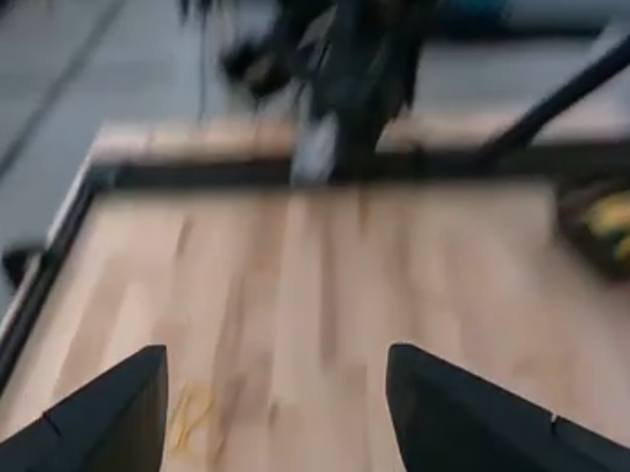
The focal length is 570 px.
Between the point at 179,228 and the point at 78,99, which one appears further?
the point at 78,99

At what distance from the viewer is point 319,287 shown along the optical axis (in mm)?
632

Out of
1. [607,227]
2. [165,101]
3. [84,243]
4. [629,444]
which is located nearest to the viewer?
[629,444]

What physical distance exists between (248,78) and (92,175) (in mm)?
384

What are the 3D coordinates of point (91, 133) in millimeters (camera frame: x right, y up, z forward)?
(-1075, 495, 2655)

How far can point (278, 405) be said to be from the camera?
0.52m

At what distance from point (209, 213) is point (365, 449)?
375 millimetres

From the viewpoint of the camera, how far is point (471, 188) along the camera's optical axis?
0.75 m

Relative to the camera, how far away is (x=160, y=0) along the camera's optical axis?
3916mm

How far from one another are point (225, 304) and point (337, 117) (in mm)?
263

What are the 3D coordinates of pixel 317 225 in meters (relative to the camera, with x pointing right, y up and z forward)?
(0.001, 0.012, 0.711)

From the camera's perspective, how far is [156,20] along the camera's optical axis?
12.000 feet

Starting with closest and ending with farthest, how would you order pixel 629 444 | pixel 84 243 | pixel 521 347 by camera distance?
pixel 629 444 < pixel 521 347 < pixel 84 243

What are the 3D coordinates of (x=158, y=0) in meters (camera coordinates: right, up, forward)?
(-1.086, 1.625, 3.914)

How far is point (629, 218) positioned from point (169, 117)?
7.796 ft

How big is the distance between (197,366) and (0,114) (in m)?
2.91

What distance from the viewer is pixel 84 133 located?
8.732 ft

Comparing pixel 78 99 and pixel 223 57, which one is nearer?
pixel 223 57

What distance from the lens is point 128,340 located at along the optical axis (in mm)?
580

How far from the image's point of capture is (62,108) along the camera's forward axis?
9.416 ft

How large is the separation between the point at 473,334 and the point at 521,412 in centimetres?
51.8

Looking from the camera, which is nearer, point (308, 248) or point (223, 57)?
point (223, 57)

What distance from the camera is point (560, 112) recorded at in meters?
0.70
